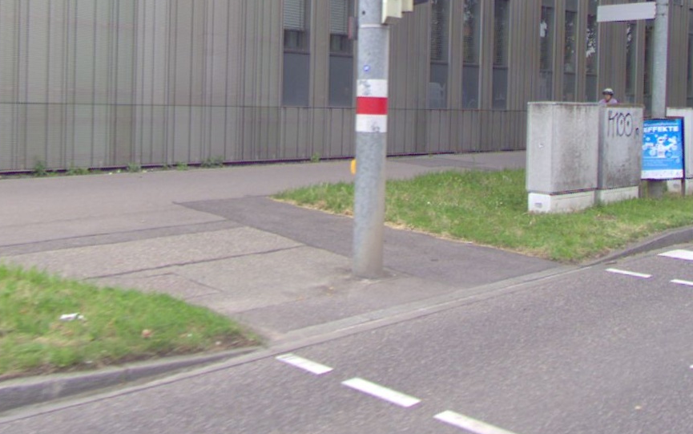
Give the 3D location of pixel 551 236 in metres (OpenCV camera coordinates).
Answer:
(2.18, 0.17, 8.88)

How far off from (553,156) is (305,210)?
314 centimetres

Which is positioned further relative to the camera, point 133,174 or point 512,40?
point 512,40

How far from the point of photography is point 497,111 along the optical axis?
21.2 metres

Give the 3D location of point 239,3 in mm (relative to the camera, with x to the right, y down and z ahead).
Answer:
(-2027, -3899, 14746)

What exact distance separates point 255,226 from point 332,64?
813 centimetres

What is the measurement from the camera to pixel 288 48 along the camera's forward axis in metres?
15.7

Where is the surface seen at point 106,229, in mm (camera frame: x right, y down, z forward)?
(-2559, 128, 8391)

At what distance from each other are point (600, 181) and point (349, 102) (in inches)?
290

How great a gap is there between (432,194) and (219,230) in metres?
3.66

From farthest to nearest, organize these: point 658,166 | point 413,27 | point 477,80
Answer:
point 477,80
point 413,27
point 658,166

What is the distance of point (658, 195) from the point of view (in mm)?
12133

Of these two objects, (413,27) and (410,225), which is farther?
(413,27)

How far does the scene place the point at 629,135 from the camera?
11.4m

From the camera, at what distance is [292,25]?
52.5ft

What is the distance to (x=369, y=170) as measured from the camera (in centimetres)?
1497

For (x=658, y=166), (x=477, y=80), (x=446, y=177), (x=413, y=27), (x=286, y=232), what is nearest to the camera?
(x=286, y=232)

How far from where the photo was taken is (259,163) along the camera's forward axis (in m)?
15.6

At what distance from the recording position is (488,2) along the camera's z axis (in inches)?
805

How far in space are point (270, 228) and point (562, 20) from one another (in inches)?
655

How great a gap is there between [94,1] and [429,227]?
701cm

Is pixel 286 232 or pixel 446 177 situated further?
pixel 446 177

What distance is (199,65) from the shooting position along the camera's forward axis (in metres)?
14.3
